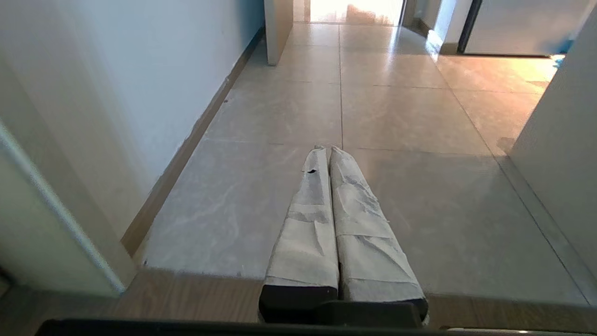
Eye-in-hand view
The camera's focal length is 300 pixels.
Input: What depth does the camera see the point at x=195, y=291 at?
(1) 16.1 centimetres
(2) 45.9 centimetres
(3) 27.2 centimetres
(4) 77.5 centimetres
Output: 4
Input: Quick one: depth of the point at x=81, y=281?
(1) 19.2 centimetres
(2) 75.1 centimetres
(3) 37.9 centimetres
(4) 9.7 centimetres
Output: 2
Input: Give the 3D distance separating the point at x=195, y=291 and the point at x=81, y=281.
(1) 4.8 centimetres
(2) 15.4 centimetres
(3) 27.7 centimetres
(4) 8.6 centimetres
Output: 3
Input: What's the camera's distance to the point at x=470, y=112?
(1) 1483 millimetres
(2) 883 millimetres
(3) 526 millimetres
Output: 1
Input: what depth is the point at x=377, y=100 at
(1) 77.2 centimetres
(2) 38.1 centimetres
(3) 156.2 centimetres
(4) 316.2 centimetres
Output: 3
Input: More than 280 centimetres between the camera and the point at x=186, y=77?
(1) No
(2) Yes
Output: 1
